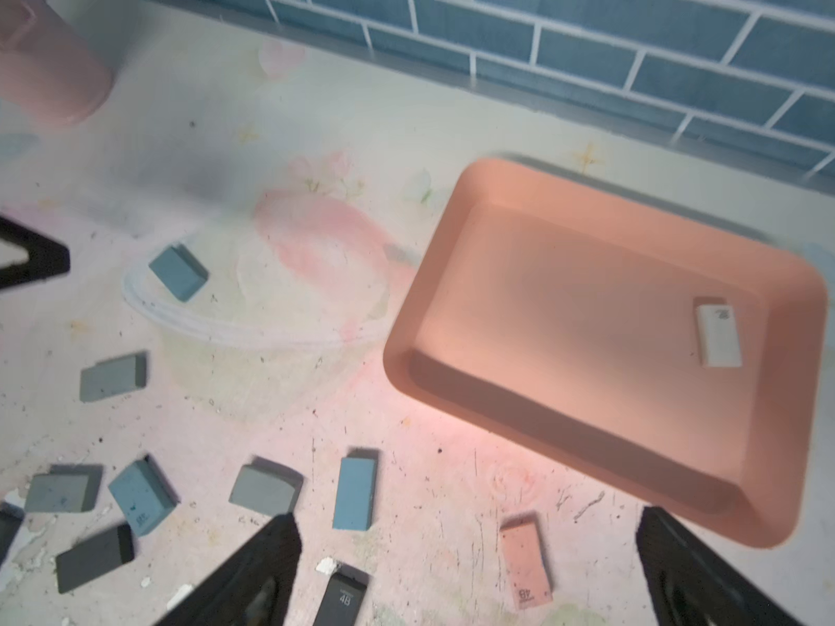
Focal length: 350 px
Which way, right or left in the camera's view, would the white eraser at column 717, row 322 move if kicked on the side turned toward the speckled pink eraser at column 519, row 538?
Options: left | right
right
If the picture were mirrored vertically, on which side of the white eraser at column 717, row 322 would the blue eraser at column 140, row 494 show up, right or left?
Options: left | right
left
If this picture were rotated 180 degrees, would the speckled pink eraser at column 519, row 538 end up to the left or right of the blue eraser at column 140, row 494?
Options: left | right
left
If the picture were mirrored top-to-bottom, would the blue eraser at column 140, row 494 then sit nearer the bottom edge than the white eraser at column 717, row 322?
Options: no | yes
no
